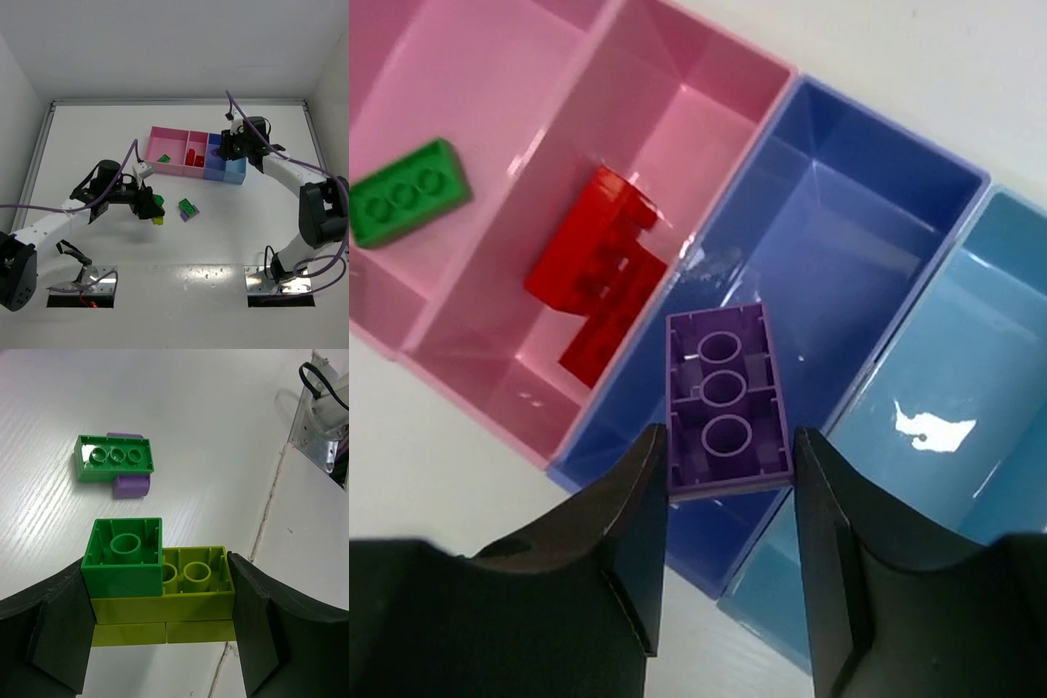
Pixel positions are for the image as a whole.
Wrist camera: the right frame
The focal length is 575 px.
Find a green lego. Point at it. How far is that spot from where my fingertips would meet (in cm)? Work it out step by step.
Where the fingertips would meet: at (732, 439), depth ≈ 14.9 cm
Green lego: at (406, 192), depth ≈ 28.6 cm
Forward = object depth − fingertip depth = 28.6 − 14.9 = 13.7 cm
Right of the fingertips ≈ -16.7 cm
Down from the fingertips ≈ -10.4 cm
Total distance = √(forward² + right² + down²) = √(13.7² + (-16.7)² + (-10.4)²) = 24.0 cm
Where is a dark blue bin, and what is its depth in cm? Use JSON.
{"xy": [849, 189], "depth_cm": 25.8}
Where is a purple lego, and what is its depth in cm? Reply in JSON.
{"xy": [726, 396], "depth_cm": 15.9}
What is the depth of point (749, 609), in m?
0.191
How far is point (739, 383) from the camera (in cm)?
15.5
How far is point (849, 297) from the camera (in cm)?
25.6
